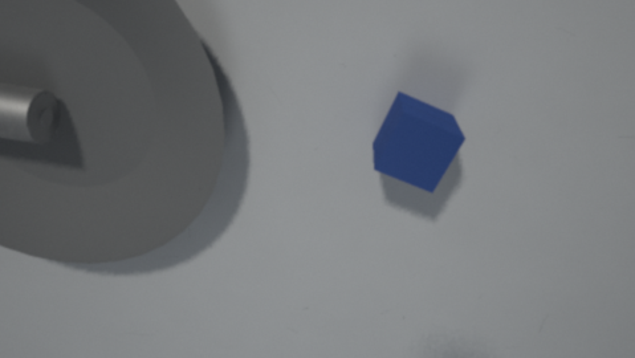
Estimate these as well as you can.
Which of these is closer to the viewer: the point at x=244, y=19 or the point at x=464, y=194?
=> The point at x=244, y=19
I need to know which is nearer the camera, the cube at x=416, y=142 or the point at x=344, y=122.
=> The cube at x=416, y=142
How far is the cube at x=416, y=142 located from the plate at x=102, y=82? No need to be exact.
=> 6 in
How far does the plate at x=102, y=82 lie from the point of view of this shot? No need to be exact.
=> 9 in
